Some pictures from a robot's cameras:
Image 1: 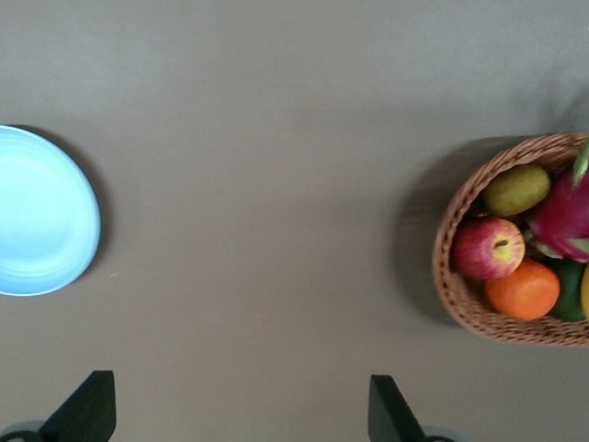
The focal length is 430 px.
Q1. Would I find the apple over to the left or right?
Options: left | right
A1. right

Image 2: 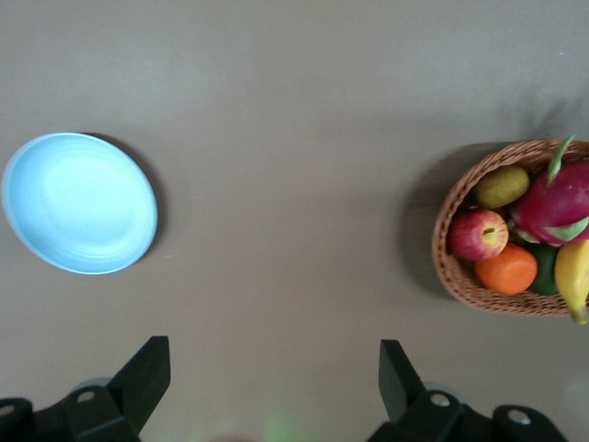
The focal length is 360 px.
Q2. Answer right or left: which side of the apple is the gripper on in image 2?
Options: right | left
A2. left

